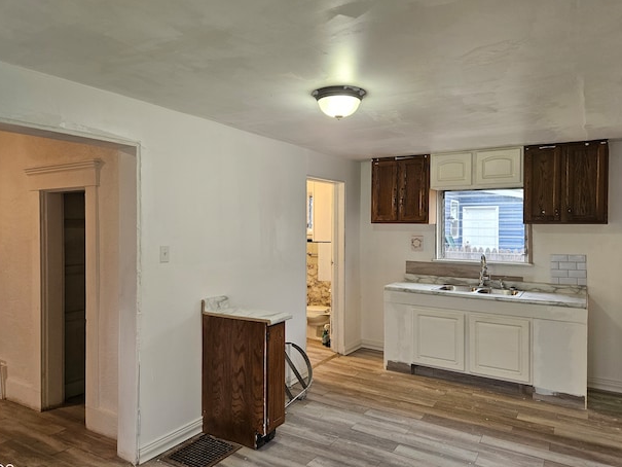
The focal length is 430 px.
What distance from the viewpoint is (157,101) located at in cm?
277

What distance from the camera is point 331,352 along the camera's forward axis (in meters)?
5.20

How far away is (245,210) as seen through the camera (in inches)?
142

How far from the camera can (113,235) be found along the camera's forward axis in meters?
3.13

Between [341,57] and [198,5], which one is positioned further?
[341,57]

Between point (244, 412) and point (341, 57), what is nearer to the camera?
point (341, 57)

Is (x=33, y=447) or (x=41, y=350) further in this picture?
(x=41, y=350)

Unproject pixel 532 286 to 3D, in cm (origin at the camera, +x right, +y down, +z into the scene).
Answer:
(222, 53, 435)

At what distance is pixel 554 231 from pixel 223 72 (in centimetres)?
360

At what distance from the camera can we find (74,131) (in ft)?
7.90

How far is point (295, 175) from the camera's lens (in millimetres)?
4197

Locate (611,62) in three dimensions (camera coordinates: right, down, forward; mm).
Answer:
(1404, -800, 2025)

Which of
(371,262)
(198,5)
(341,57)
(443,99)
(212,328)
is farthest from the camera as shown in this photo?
(371,262)

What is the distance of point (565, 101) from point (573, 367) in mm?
2298

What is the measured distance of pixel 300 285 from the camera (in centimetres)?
432

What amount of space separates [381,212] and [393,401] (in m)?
2.11

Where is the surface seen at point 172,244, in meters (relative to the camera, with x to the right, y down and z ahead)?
(-0.95, 0.07, 2.99)

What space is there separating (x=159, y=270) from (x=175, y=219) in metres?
0.36

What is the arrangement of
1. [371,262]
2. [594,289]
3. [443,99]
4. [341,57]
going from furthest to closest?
[371,262]
[594,289]
[443,99]
[341,57]

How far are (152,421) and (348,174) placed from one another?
333 cm

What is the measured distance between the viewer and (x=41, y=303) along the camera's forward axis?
357cm

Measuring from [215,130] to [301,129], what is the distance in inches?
26.6

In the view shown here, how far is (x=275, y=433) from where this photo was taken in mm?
3166
